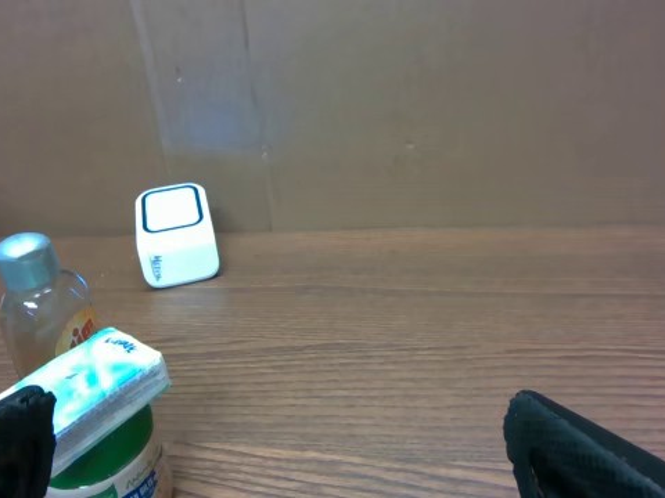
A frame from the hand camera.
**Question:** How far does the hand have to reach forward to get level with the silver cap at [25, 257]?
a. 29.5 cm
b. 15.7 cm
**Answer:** b.

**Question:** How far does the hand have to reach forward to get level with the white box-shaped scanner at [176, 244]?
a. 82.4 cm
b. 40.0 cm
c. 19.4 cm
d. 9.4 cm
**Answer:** b.

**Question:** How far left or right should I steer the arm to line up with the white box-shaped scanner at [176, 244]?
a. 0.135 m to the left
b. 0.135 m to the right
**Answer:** a.

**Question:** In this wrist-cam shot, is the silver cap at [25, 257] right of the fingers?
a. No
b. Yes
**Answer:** a.

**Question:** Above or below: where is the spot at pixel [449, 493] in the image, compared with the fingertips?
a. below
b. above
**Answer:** a.

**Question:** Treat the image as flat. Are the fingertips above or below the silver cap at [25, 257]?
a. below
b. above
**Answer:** a.

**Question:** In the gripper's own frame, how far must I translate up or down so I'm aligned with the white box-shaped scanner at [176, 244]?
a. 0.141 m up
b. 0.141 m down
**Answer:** b.

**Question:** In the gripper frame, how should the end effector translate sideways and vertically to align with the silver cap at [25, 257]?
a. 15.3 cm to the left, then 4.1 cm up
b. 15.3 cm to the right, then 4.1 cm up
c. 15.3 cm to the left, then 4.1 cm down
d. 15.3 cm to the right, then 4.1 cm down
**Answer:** c.

